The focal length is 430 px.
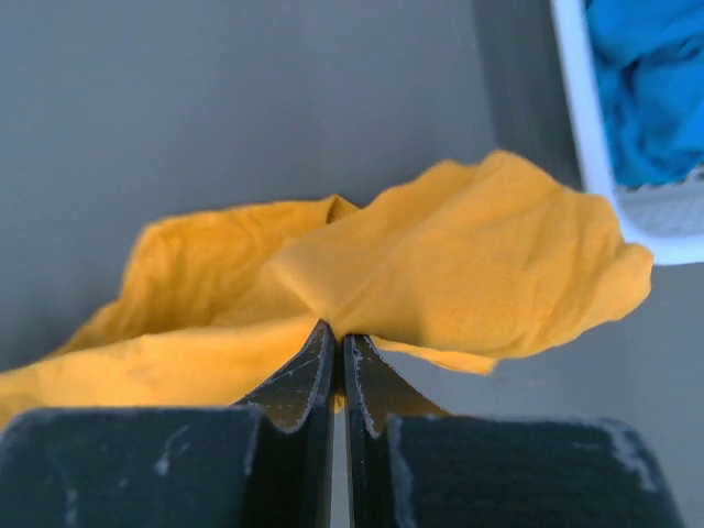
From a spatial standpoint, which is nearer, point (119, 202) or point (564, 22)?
point (564, 22)

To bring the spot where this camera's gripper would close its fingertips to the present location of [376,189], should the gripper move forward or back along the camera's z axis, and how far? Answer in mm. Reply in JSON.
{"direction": "forward", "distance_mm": 198}

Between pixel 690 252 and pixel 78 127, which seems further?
pixel 78 127

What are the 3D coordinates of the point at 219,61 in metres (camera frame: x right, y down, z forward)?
(-0.112, -0.175, 0.362)

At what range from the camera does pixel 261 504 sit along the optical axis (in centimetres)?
3.4

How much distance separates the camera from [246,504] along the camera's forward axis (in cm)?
3.0

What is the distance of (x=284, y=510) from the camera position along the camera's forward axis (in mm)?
45

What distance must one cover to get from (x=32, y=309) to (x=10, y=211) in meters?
0.093

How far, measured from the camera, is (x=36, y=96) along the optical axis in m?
0.387

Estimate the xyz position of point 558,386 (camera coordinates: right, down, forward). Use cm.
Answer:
(16.0, 9.2, 33.1)

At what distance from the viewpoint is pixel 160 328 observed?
1.201 ft

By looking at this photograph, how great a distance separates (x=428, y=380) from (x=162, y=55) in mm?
355

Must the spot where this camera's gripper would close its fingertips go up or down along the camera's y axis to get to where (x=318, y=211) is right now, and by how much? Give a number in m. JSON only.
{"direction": "up", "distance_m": 0.064}

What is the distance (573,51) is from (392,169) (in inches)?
5.93

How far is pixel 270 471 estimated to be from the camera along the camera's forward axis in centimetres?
3.7

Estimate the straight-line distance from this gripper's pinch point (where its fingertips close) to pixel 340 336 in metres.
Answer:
0.025

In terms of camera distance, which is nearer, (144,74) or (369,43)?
(369,43)

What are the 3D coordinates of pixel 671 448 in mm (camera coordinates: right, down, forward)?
(241, 136, 321)

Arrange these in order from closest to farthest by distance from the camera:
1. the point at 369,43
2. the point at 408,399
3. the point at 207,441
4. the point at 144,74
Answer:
the point at 207,441 < the point at 408,399 < the point at 369,43 < the point at 144,74

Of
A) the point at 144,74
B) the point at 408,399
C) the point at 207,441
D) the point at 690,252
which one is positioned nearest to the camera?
the point at 207,441

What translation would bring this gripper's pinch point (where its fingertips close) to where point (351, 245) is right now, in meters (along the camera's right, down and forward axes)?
(0.004, -0.029, 0.025)

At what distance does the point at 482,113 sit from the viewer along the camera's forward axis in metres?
0.333

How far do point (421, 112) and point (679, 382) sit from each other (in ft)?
0.927

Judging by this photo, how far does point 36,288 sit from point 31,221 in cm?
6.2

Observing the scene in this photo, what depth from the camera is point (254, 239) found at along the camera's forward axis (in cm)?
35.8

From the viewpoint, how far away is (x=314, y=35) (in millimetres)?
350

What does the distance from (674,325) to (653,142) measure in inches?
5.88
